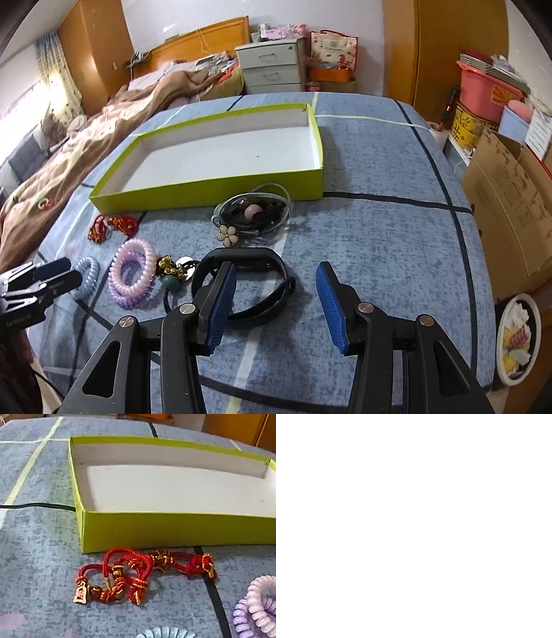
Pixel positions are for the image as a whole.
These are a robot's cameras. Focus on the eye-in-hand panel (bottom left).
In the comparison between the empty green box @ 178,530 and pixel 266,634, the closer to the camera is pixel 266,634.
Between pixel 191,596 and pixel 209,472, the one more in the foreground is pixel 191,596.
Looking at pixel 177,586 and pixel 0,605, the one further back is pixel 177,586.
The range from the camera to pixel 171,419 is 1.631 m.
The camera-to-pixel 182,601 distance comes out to 0.157 m.
